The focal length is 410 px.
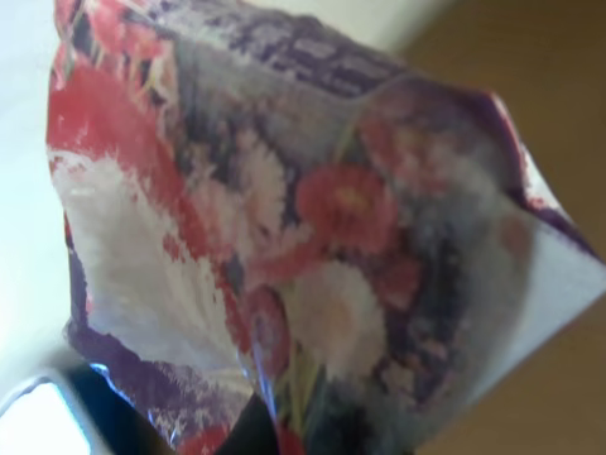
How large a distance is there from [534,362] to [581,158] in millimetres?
121

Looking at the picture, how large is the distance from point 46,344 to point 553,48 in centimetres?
46.8

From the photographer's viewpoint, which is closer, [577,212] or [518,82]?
[577,212]

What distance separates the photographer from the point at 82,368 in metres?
0.389

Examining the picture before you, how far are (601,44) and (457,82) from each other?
8.5cm

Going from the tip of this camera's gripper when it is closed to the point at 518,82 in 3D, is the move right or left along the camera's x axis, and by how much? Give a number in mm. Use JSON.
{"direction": "right", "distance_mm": 139}

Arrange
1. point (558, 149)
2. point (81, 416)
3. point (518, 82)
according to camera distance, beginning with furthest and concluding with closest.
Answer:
point (81, 416) > point (518, 82) > point (558, 149)

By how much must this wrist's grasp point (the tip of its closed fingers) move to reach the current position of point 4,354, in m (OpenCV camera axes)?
(-0.284, 0.085, 0.296)

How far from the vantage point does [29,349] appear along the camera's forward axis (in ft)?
1.266

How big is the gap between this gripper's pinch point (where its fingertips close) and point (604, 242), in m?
0.208

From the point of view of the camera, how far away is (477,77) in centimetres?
27.9

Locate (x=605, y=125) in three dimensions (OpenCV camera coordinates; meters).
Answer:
(0.175, -0.059, 0.231)

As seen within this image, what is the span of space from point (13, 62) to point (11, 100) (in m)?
0.023

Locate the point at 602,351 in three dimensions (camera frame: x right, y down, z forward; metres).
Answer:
(0.159, 0.066, 0.211)

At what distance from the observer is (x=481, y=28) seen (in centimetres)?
28.5

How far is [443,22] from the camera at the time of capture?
0.993 ft

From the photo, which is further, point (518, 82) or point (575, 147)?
point (518, 82)

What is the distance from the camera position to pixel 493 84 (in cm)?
27.2

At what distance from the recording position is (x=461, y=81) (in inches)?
11.24

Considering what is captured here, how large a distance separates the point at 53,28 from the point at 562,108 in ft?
0.969

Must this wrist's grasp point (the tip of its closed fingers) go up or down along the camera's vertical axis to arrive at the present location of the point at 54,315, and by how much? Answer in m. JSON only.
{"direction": "down", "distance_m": 0.047}

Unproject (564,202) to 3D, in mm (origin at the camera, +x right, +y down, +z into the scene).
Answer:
(154, -14, 235)

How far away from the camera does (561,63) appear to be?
251mm

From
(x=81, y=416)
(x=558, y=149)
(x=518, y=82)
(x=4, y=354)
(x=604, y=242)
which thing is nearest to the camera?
(x=604, y=242)

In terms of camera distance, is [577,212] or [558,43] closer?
[577,212]

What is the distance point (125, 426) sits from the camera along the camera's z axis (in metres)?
0.373

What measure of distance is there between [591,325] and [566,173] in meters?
0.088
